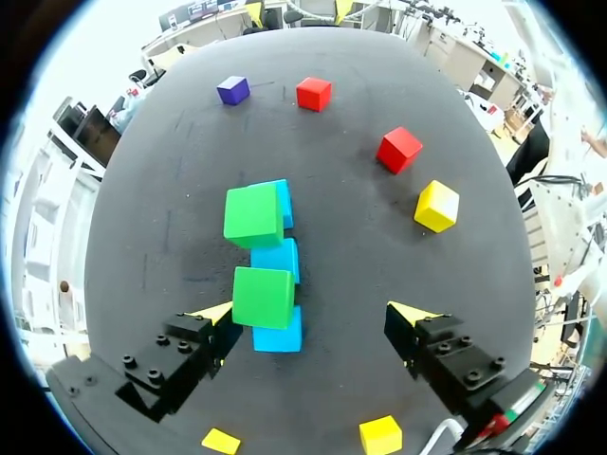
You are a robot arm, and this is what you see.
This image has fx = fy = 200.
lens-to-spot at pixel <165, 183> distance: 18.2 centimetres
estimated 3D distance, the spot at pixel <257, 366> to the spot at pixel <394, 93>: 36.8 centimetres
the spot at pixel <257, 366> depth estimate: 13.2 centimetres
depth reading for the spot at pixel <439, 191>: 14.3 centimetres
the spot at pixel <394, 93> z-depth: 22.6 centimetres
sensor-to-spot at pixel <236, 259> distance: 15.8 centimetres
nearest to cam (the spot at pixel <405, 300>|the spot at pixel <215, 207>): The spot at pixel <405, 300>
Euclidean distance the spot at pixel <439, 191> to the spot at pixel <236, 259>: 18.1 centimetres
